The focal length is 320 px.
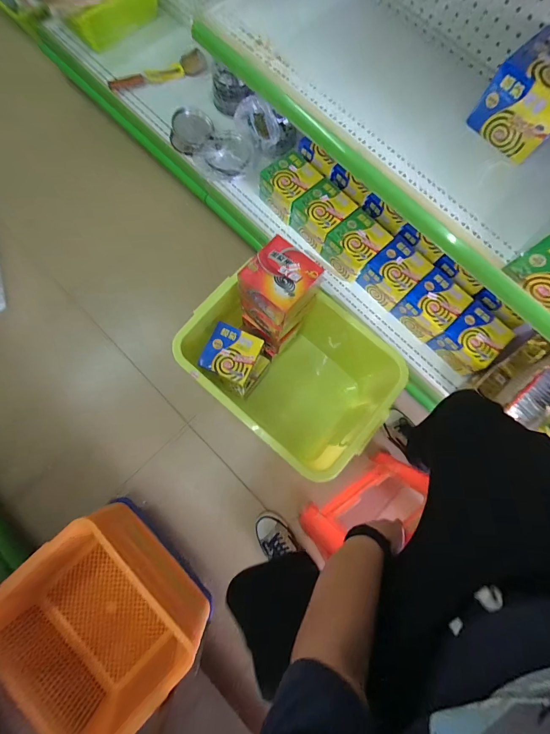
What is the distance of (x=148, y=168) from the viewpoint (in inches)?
64.93

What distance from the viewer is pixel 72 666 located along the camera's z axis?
689mm

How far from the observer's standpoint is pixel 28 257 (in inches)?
48.39

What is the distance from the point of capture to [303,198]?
0.901m

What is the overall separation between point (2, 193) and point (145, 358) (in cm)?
81.9

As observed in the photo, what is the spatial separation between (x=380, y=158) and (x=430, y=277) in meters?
0.391

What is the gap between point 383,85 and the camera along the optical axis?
0.798 m

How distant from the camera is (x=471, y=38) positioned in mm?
629

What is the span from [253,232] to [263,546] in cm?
96.2

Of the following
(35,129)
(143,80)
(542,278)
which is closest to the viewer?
(542,278)

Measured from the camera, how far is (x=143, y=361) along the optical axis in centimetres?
118.1

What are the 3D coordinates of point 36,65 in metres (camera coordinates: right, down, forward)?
(-0.931, -1.175, 1.239)

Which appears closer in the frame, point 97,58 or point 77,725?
point 77,725

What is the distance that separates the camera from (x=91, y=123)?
1426 millimetres

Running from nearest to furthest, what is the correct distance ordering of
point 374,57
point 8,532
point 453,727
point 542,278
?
point 453,727 → point 542,278 → point 374,57 → point 8,532

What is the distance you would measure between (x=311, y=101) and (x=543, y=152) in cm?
49.9

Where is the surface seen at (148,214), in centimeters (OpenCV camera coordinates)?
(-67.5, -81.8, 169.9)

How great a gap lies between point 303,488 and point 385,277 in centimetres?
67.9

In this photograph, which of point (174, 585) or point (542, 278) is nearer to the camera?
point (542, 278)

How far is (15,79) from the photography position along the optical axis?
47.36 inches

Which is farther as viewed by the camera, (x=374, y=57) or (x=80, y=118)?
(x=80, y=118)

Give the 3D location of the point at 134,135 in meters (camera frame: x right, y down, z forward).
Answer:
(-0.506, -0.838, 1.147)

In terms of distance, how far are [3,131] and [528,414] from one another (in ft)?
6.490
